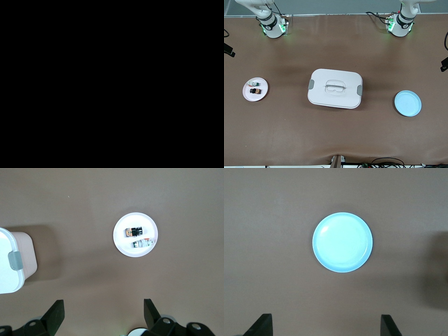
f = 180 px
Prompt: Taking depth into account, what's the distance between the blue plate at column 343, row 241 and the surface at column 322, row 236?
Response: The surface at column 322, row 236 lies at a distance from the blue plate at column 343, row 241 of about 6.8 centimetres.

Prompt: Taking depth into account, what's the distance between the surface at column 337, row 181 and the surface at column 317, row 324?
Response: The surface at column 317, row 324 lies at a distance from the surface at column 337, row 181 of about 46.8 centimetres.

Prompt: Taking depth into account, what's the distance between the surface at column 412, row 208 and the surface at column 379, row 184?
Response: The surface at column 379, row 184 lies at a distance from the surface at column 412, row 208 of about 12.8 centimetres.

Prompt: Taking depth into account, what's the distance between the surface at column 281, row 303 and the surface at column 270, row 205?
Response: The surface at column 270, row 205 lies at a distance from the surface at column 281, row 303 of about 32.2 centimetres.

